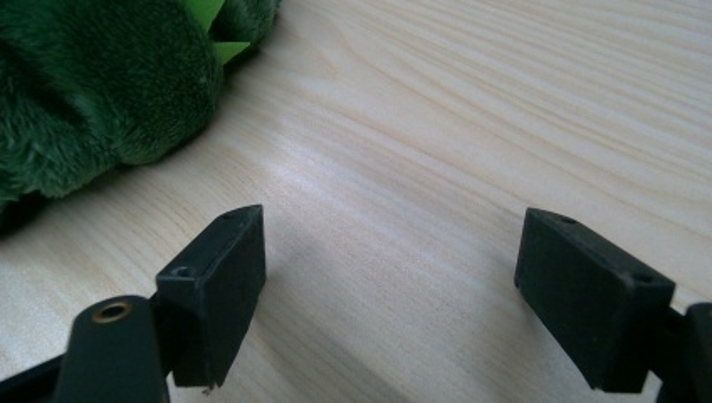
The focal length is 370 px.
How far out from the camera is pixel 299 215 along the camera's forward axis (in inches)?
4.54

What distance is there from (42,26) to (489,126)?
132 millimetres

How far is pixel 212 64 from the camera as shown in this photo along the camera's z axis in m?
0.120

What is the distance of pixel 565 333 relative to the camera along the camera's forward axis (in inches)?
2.87

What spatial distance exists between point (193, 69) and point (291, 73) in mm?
43

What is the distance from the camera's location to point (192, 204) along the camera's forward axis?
0.384 feet

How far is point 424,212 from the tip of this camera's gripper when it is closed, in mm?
14

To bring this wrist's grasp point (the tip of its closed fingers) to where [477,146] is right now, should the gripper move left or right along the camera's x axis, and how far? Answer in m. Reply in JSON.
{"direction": "right", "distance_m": 0.034}

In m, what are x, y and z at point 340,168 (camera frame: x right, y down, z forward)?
(-0.005, -0.011, 0.124)

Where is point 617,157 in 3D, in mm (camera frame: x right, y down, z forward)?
(91, -15, 126)

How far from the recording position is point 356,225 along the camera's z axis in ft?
0.373

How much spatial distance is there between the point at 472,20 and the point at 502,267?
11.7cm

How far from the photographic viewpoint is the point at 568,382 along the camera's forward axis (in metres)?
0.092

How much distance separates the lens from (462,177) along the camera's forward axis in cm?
12.3

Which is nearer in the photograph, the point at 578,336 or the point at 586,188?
the point at 578,336

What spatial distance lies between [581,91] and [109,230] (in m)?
0.176

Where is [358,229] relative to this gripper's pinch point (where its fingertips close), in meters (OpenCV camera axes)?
(-0.008, 0.002, 0.001)

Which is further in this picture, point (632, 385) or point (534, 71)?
point (534, 71)

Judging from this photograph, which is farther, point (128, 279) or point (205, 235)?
point (128, 279)

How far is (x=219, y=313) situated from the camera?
0.210 ft

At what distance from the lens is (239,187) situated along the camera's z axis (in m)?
0.120

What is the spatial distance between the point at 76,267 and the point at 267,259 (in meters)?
0.056

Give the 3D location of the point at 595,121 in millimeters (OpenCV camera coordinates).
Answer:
(89, -30, 135)

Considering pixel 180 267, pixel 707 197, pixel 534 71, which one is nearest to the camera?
pixel 180 267

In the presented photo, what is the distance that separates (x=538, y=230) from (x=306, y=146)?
0.260 ft

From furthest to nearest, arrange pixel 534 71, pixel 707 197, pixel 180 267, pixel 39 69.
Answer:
pixel 534 71 → pixel 707 197 → pixel 39 69 → pixel 180 267

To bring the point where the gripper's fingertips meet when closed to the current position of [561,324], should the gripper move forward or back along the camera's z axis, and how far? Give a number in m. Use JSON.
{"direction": "back", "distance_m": 0.038}
